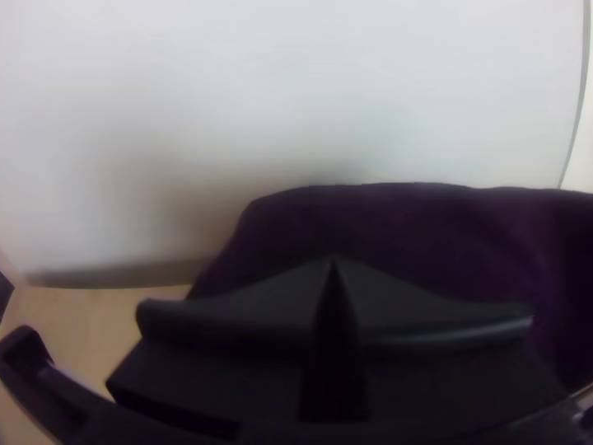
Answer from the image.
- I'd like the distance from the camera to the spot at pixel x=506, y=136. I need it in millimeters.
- 332 mm
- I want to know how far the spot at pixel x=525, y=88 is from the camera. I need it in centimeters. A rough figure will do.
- 27 cm
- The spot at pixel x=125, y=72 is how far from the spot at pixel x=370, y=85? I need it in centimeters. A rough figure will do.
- 32 cm
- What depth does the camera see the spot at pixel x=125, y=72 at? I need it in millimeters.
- 283 mm
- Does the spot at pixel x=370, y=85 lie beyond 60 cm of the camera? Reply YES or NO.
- NO
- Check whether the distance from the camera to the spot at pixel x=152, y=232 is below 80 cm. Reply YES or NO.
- YES
